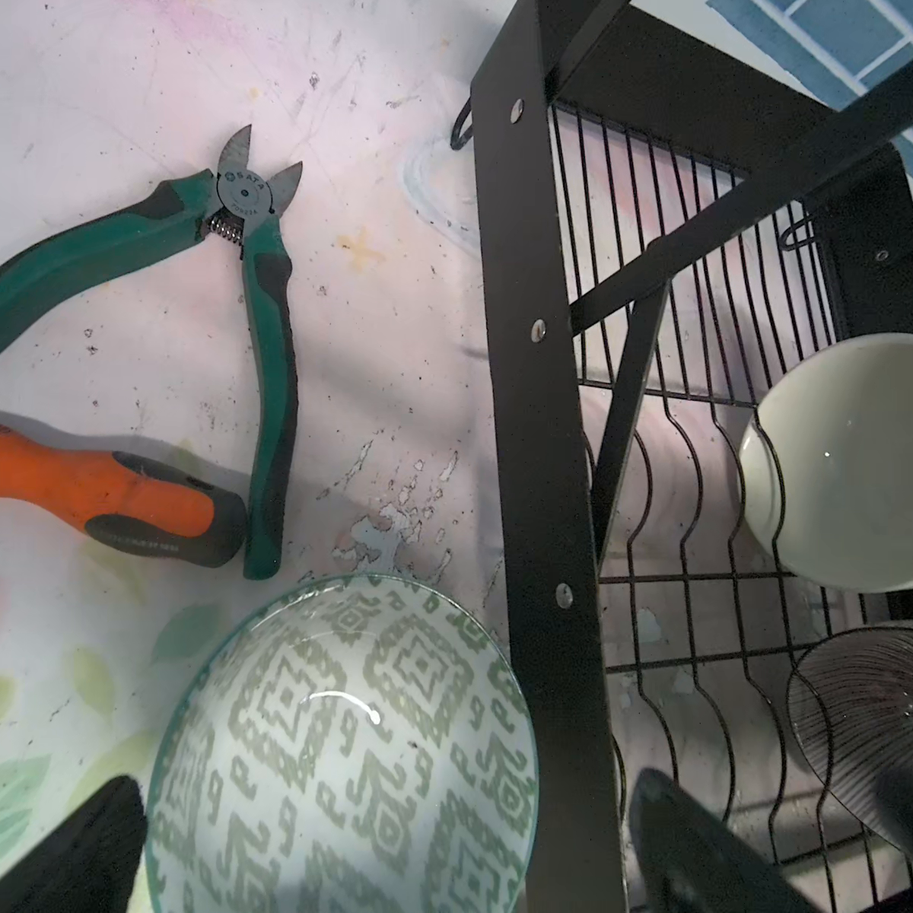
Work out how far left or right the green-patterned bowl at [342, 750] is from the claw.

left: 0.5 inches

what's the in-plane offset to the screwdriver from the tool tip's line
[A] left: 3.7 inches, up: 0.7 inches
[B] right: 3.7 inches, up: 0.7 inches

[A]

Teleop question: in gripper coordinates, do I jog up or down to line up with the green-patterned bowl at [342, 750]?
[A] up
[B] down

[B]

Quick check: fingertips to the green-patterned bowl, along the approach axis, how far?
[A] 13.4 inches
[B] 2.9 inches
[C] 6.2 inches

[B]

